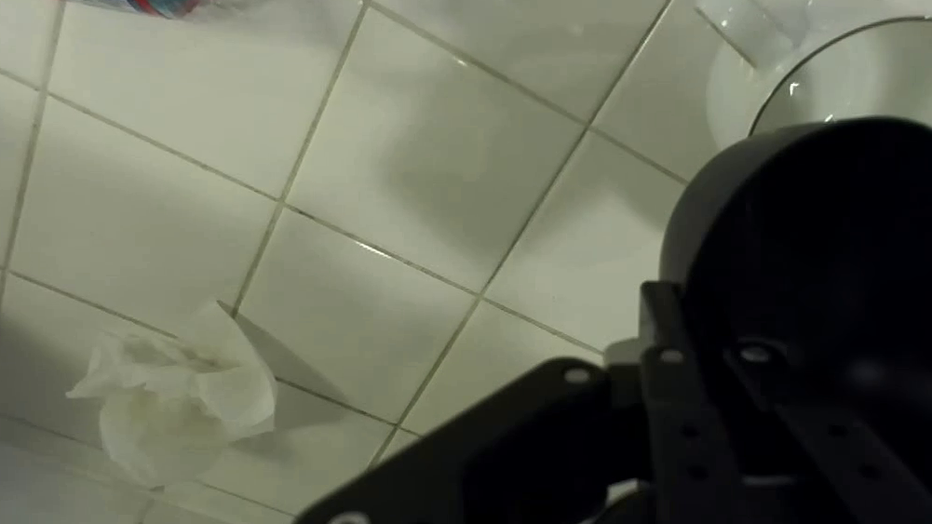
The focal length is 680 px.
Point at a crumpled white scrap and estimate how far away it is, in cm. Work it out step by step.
Pixel: (175, 407)
Endpoints: (139, 336), (216, 460)
Span in pixels = sqrt((216 - 139)^2 + (460 - 336)^2) = 146 px
Actual span: about 8.2 cm
Distance = focal length * actual span / span in pixels = 680 * 8.2 / 146 = 38.2 cm
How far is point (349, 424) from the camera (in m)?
0.416
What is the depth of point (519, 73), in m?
0.312
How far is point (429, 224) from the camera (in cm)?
34.7
